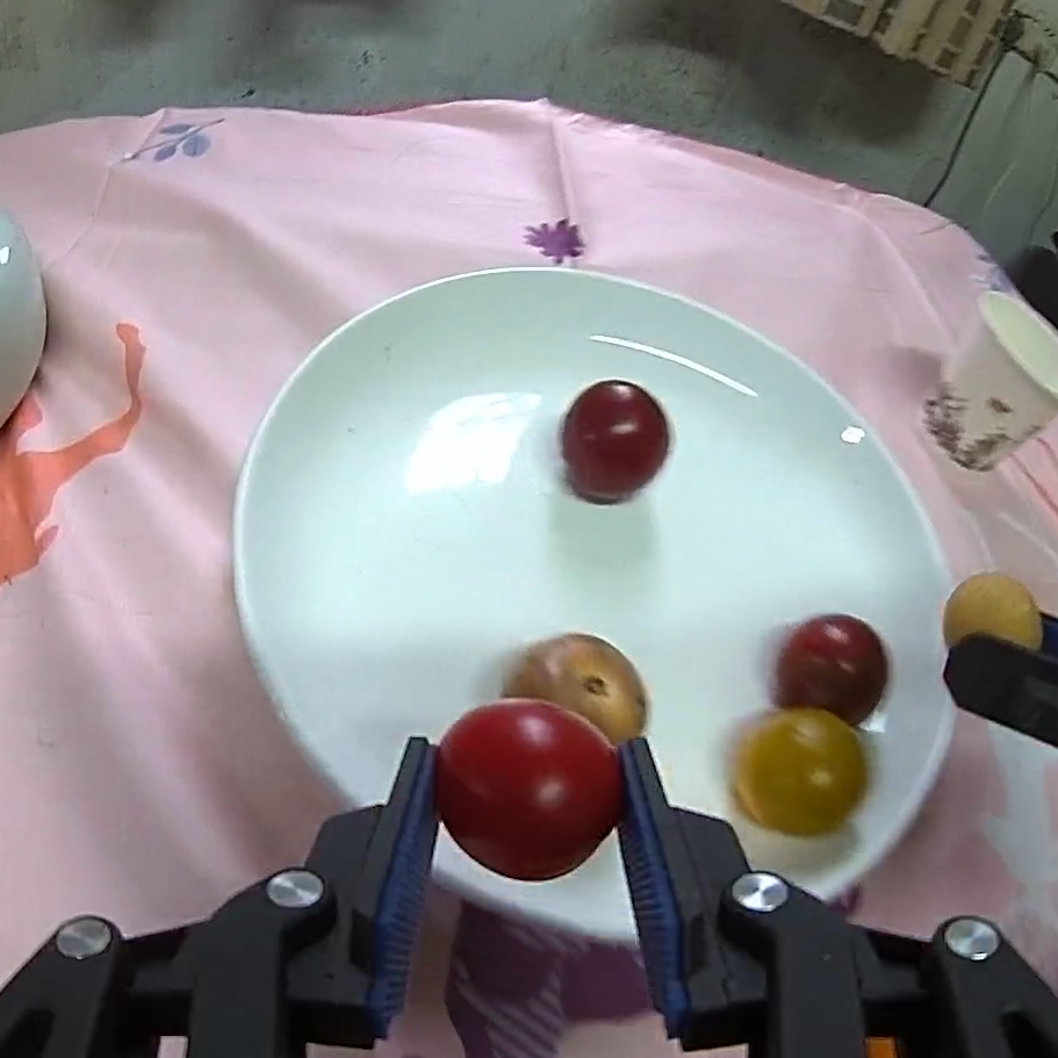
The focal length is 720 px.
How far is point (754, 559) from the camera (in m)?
0.264
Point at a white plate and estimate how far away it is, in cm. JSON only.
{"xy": [410, 537], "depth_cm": 23.5}
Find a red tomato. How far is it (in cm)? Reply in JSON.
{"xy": [526, 778], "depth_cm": 10.7}
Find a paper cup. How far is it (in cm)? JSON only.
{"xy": [1017, 374], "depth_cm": 26.1}
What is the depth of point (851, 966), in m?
0.063
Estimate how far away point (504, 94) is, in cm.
75.4
